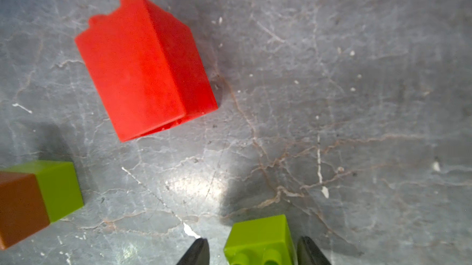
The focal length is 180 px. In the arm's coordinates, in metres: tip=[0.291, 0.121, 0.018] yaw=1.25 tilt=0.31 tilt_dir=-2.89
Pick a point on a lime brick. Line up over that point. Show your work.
Lime brick: pixel (261, 259)
Where the gripper would land: (253, 246)
Offset right in the picture ~ 0.006 m
Offset up in the picture ~ 0.002 m
Picture right, in the arm's axes = (cos(yaw), sin(yaw)) = (cos(1.25), sin(1.25)) = (0.315, 0.949)
Picture up, in the arm's axes = (-sin(yaw), cos(yaw)) = (-0.949, 0.315)
Move = offset right * picture right + offset up * picture up = 0.006 * (0.315, 0.949) + 0.002 * (-0.949, 0.315) = (0.000, 0.006) m
Target = tip + move = (0.291, 0.121) + (0.000, 0.006) = (0.291, 0.127) m
Length of the move = sqrt(0.000**2 + 0.006**2) = 0.006 m
Already lined up (within 0.02 m)? 0.006 < 0.02, so yes
